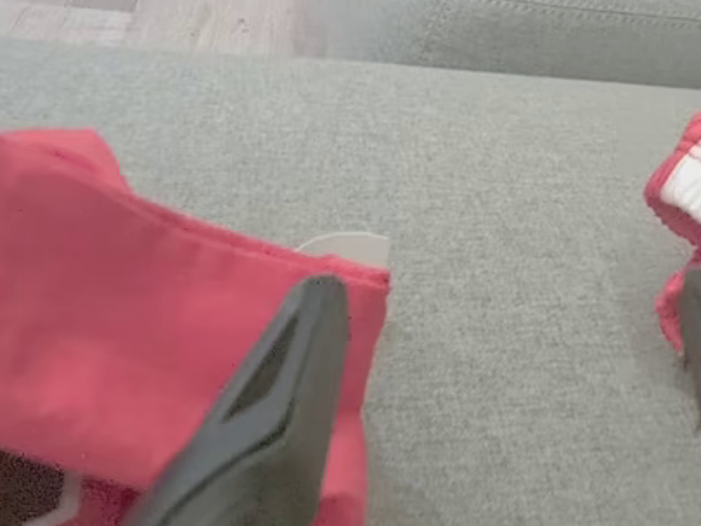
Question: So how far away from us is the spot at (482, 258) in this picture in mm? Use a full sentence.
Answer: Looking through the camera, the spot at (482, 258) is about 255 mm away.

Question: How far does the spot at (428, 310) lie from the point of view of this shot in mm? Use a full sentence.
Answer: The spot at (428, 310) lies at roughly 235 mm from the camera.

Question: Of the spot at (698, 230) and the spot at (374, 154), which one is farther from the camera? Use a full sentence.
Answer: Of the spot at (374, 154) and the spot at (698, 230), the one with the larger depth is the spot at (374, 154).

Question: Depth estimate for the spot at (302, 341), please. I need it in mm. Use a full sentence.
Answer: From the viewpoint of this photo, the spot at (302, 341) is 93 mm away.

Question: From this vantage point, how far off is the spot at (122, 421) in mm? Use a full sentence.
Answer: Looking through the camera, the spot at (122, 421) is about 121 mm away.

